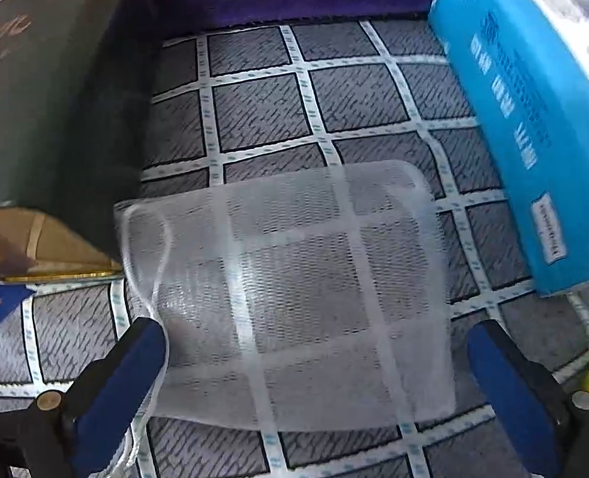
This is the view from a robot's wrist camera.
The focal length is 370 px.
is the spot at (76, 29) closer than 6.5 cm to the camera
Return JSON.
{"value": false}

camera to the spot at (365, 83) distance pls
Give it in centimetres. Return JSON.
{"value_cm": 15.0}

Range to the checked cloth at (324, 102) in centimetres? Return JSON.
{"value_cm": 14.6}

What is the depth value of the dark green tin at (31, 120) in centimetres? Return JSON.
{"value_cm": 7.0}

Is it the case that the spot at (36, 56) is closer to the camera than the spot at (349, 425)? Return JSON.
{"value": true}

Which one's further back, the spot at (391, 57) or the spot at (579, 181)? Return JSON.
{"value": "spot at (391, 57)"}

What's the z-distance of the blue tissue pack at (569, 126) from the camera in centimetres? Return JSON.
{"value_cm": 8.6}

Would you say the spot at (265, 329) lies more than 27 cm from where the camera is? Return JSON.
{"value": false}

